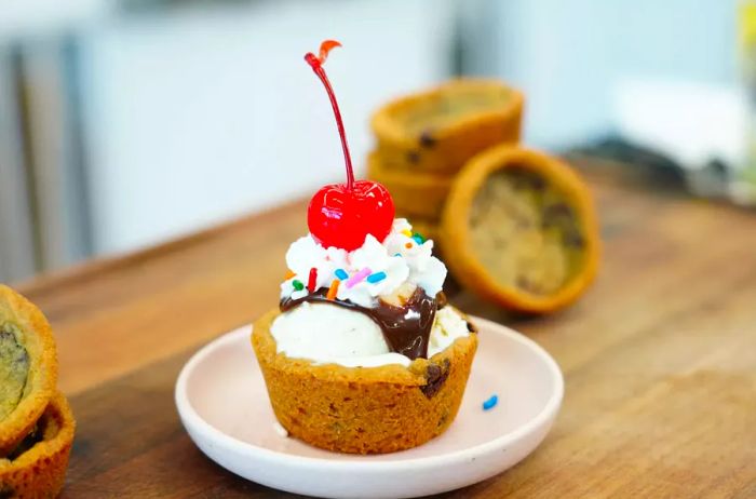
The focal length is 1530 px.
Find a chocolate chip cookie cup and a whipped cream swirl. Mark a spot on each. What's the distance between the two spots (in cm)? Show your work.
Chocolate chip cookie cup: pixel (364, 395), depth ≈ 46.4 cm
Whipped cream swirl: pixel (367, 268), depth ≈ 47.3 cm
Difference across the image ≈ 3.8 cm
Depth difference = 47.3 − 46.4 = 0.9 cm
Straight-line distance = √(difference across the image² + depth difference²) = √(3.8² + 0.9²) = 3.9 cm
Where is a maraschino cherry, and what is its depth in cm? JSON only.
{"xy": [350, 198], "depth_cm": 47.2}
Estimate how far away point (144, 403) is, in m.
0.53
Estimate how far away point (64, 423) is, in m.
0.45
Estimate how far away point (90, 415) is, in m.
0.52
